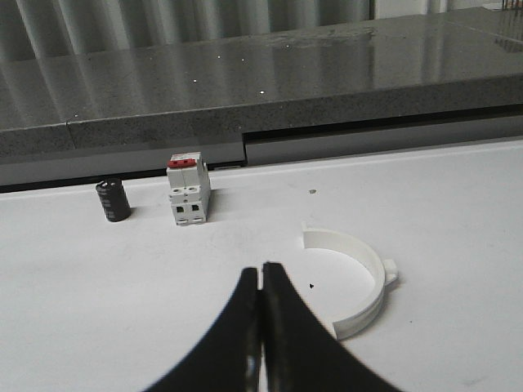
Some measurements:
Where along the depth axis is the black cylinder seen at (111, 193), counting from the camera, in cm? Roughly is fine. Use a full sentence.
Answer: From the lens, the black cylinder seen at (111, 193) is about 48 centimetres away.
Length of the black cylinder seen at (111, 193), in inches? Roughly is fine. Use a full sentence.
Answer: Judging from the image, the black cylinder seen at (111, 193) is about 2 inches long.
